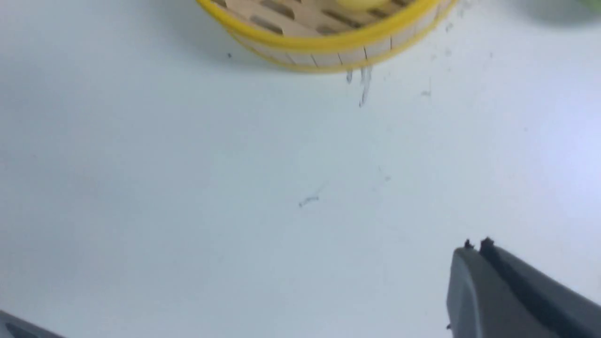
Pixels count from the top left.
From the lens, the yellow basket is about 30.5 centimeters away.
